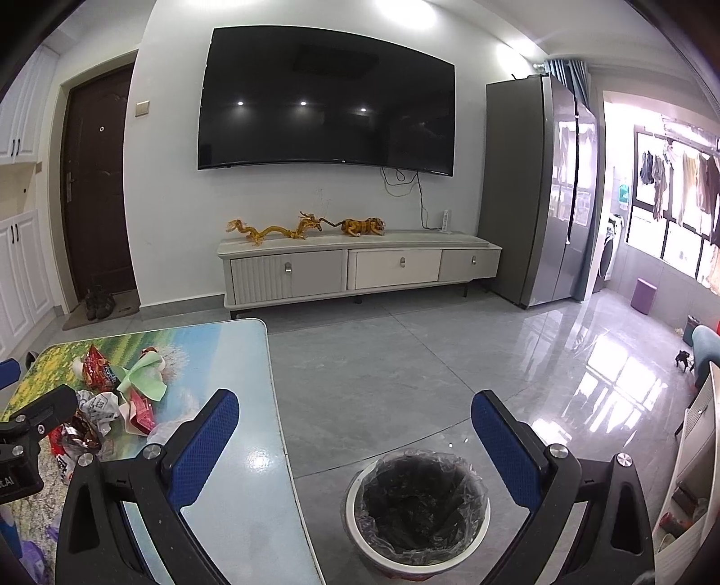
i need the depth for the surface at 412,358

Approximately 121 centimetres.

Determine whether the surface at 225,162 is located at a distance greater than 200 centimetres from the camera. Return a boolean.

False

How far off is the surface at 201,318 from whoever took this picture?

That's 142 centimetres.

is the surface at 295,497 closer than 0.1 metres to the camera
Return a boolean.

False

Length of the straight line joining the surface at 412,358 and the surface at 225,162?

Around 133 centimetres.

